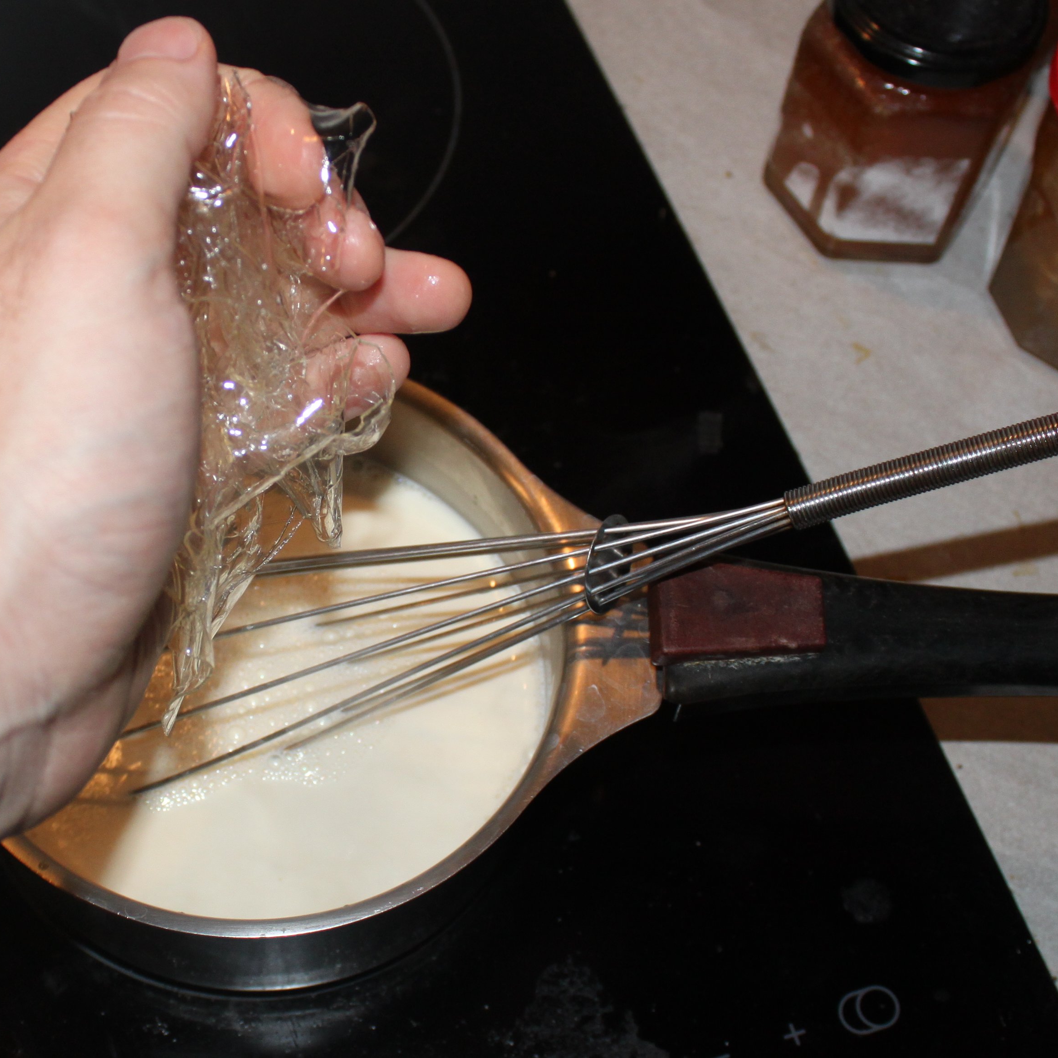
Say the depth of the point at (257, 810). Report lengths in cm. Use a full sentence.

The range from the camera to the point at (257, 810) is 31.3 centimetres.

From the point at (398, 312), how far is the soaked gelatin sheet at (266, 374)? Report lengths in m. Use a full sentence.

The distance separating the point at (398, 312) and the soaked gelatin sheet at (266, 374) is roughly 0.042 metres.

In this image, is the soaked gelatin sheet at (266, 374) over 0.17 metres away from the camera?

yes

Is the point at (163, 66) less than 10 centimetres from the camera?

no

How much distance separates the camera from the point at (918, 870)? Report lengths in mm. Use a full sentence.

In camera coordinates, the point at (918, 870) has a depth of 320 millimetres.

